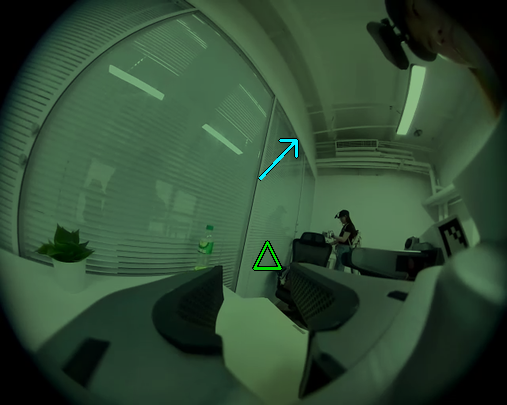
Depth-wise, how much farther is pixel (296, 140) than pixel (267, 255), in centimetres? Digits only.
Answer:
45.8
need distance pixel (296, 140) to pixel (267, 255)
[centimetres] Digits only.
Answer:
149.7
